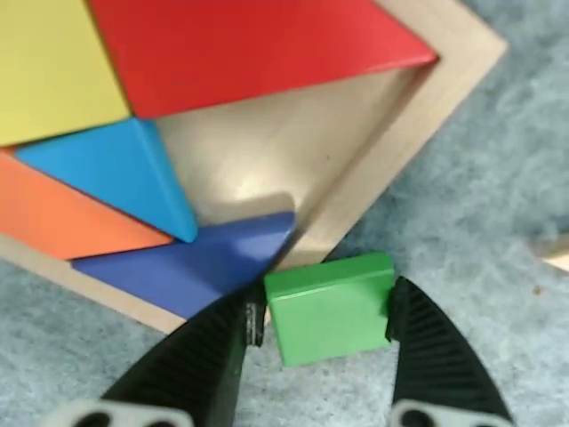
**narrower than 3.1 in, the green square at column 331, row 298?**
yes

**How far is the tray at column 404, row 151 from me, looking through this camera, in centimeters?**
about 9.3 cm

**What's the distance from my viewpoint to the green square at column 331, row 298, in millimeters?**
about 108 mm

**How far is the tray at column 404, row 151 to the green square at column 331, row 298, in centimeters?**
about 4.3 cm

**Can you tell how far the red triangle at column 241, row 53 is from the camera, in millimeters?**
about 80 mm

